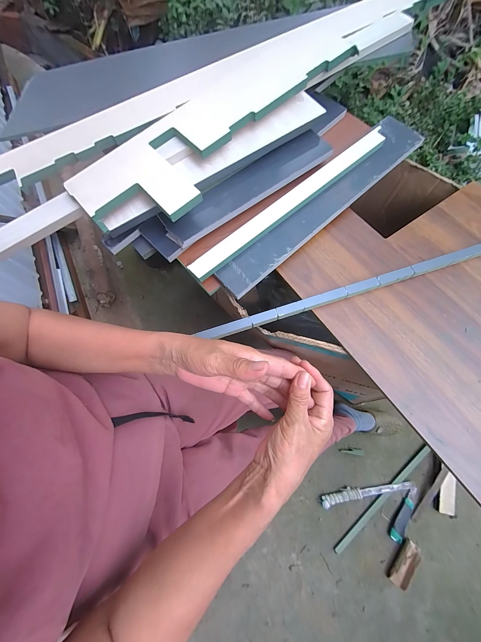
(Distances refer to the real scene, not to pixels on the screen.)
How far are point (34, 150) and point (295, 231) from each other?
0.56 m

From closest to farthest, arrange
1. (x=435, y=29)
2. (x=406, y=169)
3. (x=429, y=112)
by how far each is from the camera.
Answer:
(x=406, y=169)
(x=429, y=112)
(x=435, y=29)

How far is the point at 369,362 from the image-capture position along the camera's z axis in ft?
1.31

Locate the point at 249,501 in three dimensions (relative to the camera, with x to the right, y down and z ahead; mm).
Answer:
(9, 170, 231)

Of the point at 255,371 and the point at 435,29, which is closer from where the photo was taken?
the point at 255,371

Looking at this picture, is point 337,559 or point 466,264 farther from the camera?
point 337,559

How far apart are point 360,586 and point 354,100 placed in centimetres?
207.3

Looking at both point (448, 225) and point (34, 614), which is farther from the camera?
point (448, 225)

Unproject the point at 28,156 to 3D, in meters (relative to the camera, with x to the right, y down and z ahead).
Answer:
(-0.440, -0.341, 0.510)

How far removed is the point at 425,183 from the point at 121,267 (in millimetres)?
1125

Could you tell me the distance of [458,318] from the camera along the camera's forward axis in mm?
419

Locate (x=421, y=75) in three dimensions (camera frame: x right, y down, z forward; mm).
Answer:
(974, -1325, 1325)

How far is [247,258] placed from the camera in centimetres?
45.6

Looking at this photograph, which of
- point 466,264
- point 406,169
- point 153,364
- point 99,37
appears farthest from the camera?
point 99,37

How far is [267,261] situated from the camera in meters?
0.45

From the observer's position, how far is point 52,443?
0.21 metres

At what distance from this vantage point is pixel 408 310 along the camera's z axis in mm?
431

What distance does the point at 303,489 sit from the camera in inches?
33.21

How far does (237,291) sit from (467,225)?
18.85 inches

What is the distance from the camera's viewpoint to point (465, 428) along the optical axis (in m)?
0.36

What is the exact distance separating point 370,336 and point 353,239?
20.5 cm

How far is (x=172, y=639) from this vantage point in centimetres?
21.7

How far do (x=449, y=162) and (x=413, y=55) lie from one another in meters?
0.74
